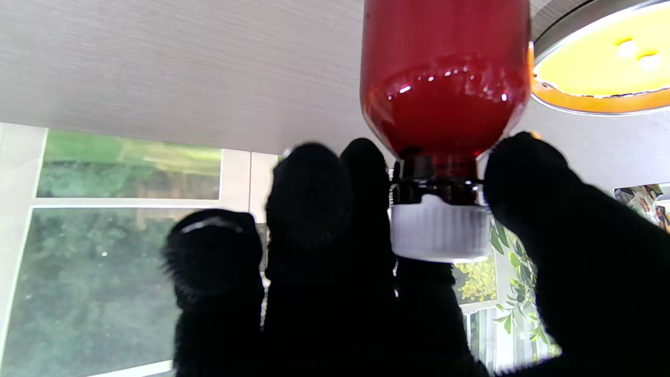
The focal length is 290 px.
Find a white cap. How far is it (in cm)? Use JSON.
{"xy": [440, 231], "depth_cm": 8.3}
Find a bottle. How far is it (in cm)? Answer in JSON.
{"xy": [445, 67], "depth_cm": 7.6}
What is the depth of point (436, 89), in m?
0.08
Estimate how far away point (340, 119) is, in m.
0.33
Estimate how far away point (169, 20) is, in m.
0.18
